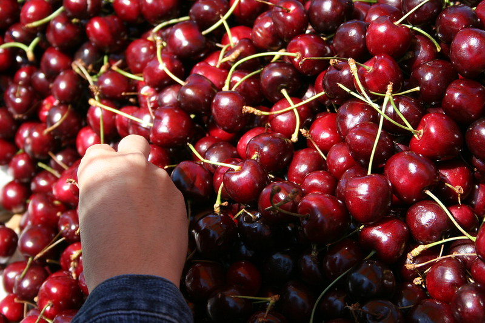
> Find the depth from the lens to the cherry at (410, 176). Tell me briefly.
Maybe 30.2 centimeters.
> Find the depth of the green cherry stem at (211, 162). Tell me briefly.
Maybe 34.8 centimeters.
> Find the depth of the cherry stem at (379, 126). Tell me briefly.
Maybe 30.9 centimeters.
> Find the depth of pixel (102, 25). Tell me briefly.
Maybe 43.1 centimeters.
